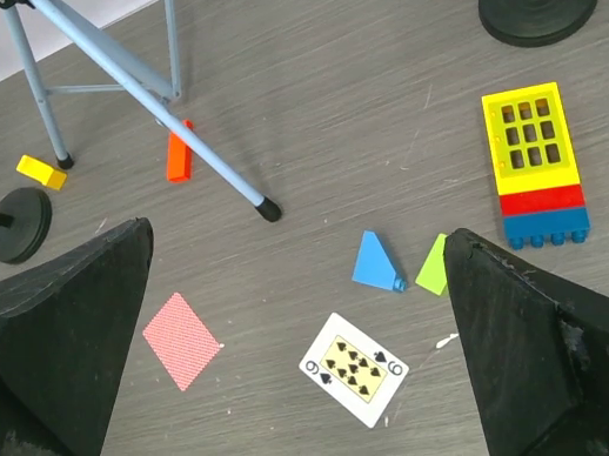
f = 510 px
<question>In a nearest-first ordering of the black hub at (13, 241) and the face-up card at (348, 364) by distance from the camera, would placing the face-up card at (348, 364) second be wrong or correct?</question>
<answer>wrong</answer>
<question>If the photo were rotated 180 degrees, which side of the face-up card at (348, 364) would the black hub at (13, 241) be on, right or left?</question>
<answer>right</answer>
<question>If the face-up card at (348, 364) and the black hub at (13, 241) were packed in a box in reverse order from how the photo shows them, which side would the face-up card at (348, 364) be on, left or right?</question>
<answer>left</answer>
<question>Making a collage where they overlap and the real depth order is kept, which of the black hub at (13, 241) or the face-up card at (348, 364) goes behind?</question>
<answer>the black hub</answer>
